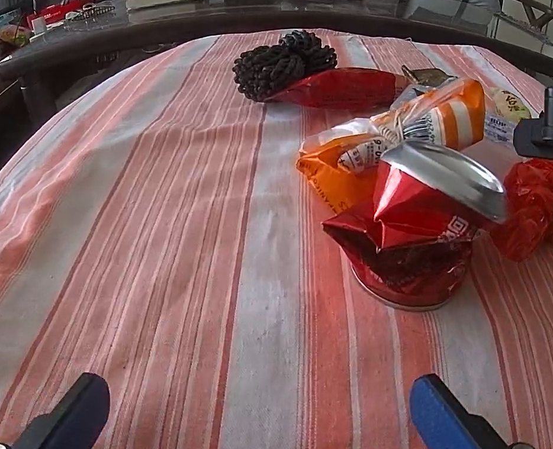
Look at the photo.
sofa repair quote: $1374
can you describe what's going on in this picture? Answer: a table covered with a striped pink and white cloth has some litter on it, including a dented can and a few crumpled wrappers. a dark, stringy bundle sits toward the back, and two blue gripper tips poke in at the bottom edge.
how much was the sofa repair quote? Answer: $1374
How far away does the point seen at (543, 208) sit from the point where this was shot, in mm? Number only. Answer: 148
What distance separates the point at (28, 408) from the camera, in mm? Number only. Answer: 101
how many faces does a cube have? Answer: six faces
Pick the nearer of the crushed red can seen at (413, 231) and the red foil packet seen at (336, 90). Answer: crushed red can
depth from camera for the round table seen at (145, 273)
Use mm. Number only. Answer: 155
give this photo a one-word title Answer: litter
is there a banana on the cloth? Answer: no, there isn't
